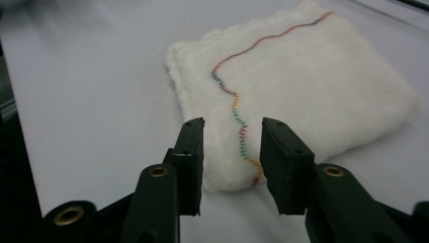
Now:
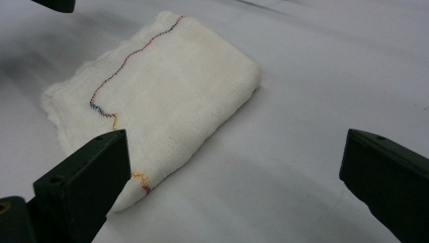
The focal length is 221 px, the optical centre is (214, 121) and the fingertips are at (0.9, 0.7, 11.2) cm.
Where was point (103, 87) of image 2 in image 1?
[229, 62]
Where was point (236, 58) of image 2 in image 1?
[394, 82]
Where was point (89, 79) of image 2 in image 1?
[215, 48]
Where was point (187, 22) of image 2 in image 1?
[336, 21]
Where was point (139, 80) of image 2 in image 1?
[269, 68]
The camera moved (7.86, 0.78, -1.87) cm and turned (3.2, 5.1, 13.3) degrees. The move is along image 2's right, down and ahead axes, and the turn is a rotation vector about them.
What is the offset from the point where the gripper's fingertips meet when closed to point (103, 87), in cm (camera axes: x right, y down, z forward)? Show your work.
Match in image 1: (229, 62)
Lens distortion: small
Corrected for the turn = (229, 62) rotated by (-3.2, -5.1, -13.3) degrees = (197, 75)
Parallax in x = 197 − 103 = 94 px
Pixels from centre = 197 − 214 = -17 px
Depth = (focal length × move right − pixels from centre × move ahead) / parallax = (221 × 7.86 − (-17) × (-1.87)) / 94 = (1737.06 − 31.79) / 94 = 1705.27 / 94 = 18.1 cm
Right of the camera = (x − centre x) × depth / focal length = (103 − 214) × 18.1 / 221 = -9.1 cm
Down from the camera = (y − centre y) × depth / focal length = (87 − 121) × 18.1 / 221 = -2.8 cm
Offset = (right, down, depth) − fingertips = (-9.1, -2.8, 18.1) − (0.9, 0.7, 11.2) = (-10.0, -3.5, 6.9) cm
If I closed now, would that point be between the fingertips? no
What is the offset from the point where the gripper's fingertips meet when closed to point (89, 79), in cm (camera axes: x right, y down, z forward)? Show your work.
Match in image 1: (215, 48)
Lens distortion: small
Corrected for the turn = (215, 48) rotated by (-3.2, -5.1, -13.3) degrees = (180, 65)
Parallax in x = 180 − 89 = 91 px
Pixels from centre = 180 − 214 = -34 px
Depth = (focal length × move right − pixels from centre × move ahead) / parallax = (221 × 7.86 − (-34) × (-1.87)) / 91 = (1737.06 − 63.58) / 91 = 1673.48 / 91 = 18.4 cm
Right of the camera = (x − centre x) × depth / focal length = (89 − 214) × 18.4 / 221 = -10.4 cm
Down from the camera = (y − centre y) × depth / focal length = (79 − 121) × 18.4 / 221 = -3.5 cm
Offset = (right, down, depth) − fingertips = (-10.4, -3.5, 18.4) − (0.9, 0.7, 11.2) = (-11.3, -4.2, 7.2) cm
If I closed now, would that point be between the fingertips? no
